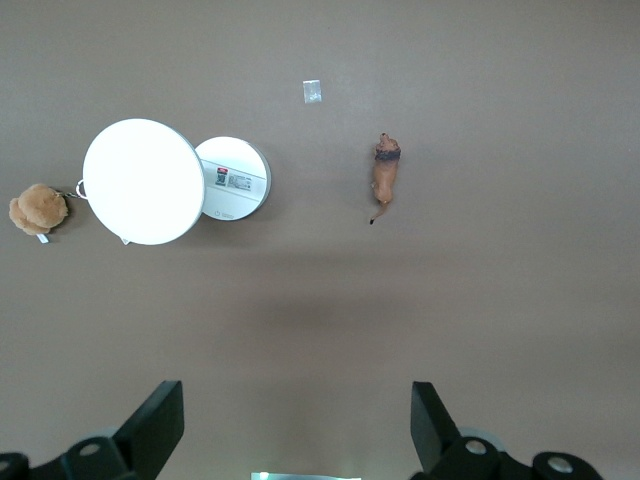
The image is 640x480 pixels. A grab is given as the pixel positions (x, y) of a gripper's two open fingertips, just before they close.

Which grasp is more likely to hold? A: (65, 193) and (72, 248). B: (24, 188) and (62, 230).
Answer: B

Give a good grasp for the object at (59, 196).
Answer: [[34, 179], [52, 238]]

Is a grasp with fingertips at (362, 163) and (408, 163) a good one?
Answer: Yes

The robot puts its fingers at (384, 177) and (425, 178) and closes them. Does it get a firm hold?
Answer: No

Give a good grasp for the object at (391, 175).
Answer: [[369, 164], [400, 168]]

